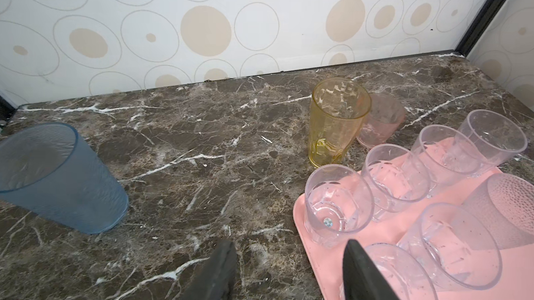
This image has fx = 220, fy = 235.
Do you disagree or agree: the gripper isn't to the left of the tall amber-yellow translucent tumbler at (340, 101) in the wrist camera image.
Disagree.

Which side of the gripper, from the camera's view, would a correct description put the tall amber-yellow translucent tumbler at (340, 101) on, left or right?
Right.

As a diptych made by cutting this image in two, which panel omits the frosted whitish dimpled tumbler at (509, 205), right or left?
Left.

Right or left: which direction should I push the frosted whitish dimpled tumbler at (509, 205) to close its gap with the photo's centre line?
Left.

